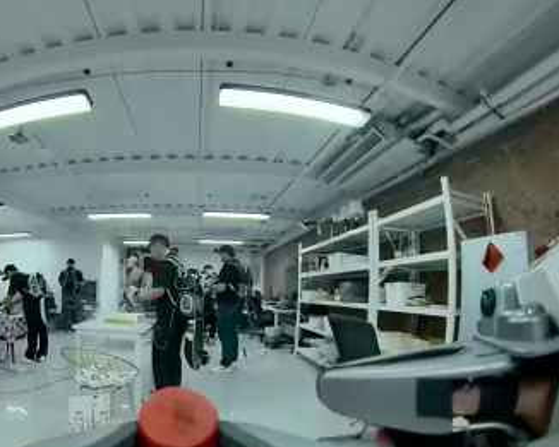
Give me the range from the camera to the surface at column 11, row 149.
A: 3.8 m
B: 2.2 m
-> B
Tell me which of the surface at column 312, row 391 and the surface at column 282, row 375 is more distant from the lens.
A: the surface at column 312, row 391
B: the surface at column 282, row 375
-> B
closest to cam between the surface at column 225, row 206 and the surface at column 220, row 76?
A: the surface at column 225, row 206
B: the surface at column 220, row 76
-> B
